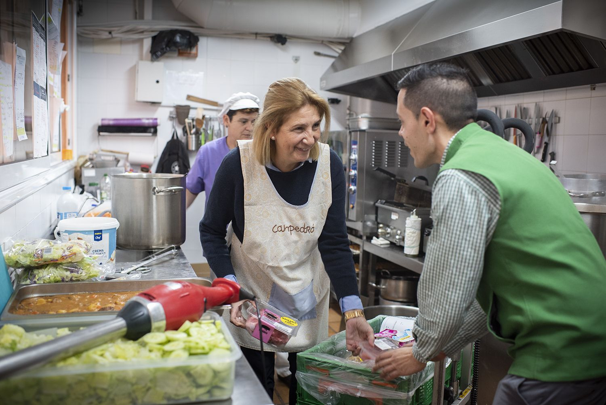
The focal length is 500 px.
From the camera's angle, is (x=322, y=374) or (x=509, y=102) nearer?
(x=322, y=374)

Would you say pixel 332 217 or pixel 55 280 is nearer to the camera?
pixel 55 280

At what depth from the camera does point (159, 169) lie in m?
5.33

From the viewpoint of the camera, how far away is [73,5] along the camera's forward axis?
4.57 metres

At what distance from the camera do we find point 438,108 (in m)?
1.42

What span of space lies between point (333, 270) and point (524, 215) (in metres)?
0.88

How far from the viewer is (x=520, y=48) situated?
10.6 ft

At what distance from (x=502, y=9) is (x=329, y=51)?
3110 millimetres

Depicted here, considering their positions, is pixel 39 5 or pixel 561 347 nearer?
pixel 561 347

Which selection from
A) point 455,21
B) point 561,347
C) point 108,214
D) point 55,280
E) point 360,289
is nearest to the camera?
point 561,347

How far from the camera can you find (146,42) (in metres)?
5.26

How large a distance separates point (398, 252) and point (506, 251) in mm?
2741

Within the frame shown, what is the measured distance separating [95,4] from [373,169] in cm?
331

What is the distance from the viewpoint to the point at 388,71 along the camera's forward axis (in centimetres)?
401

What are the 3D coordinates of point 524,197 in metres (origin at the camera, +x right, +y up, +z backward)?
(0.54, 0.01, -1.23)

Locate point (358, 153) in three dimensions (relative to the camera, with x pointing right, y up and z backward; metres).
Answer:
(0.49, 0.43, -4.40)

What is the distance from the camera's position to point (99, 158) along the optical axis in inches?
191

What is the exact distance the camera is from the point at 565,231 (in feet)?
4.09

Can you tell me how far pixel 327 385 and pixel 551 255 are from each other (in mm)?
884

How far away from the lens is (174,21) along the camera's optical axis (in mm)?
5242

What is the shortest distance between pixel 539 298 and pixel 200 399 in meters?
0.84

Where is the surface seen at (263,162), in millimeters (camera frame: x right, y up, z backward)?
(-150, 152, -1892)

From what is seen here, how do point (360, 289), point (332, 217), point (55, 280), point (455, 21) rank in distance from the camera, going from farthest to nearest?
point (360, 289)
point (455, 21)
point (332, 217)
point (55, 280)
